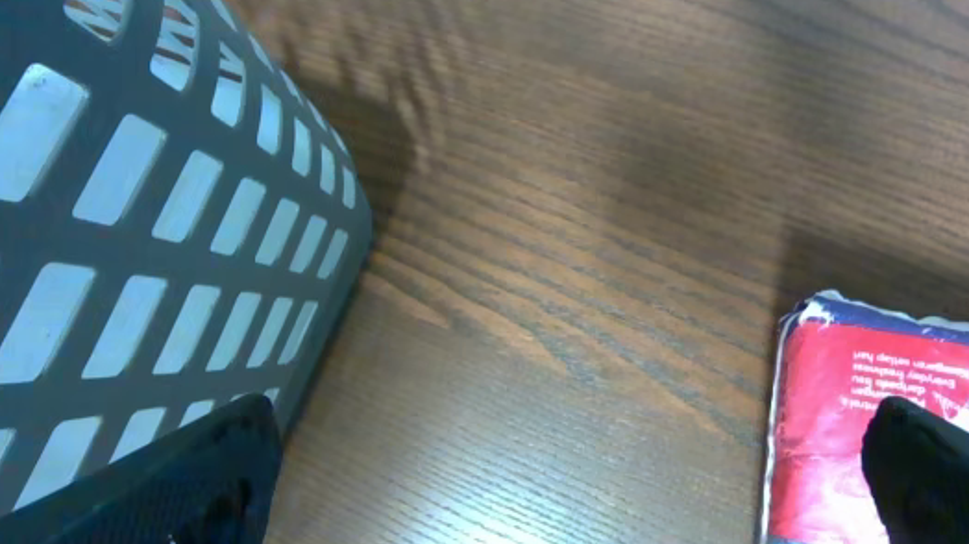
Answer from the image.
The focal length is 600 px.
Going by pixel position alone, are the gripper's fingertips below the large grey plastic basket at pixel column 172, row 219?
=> Yes
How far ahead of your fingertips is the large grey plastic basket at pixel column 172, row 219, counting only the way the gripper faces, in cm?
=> About 6.5 centimeters
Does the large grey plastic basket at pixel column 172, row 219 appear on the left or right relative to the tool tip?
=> Left
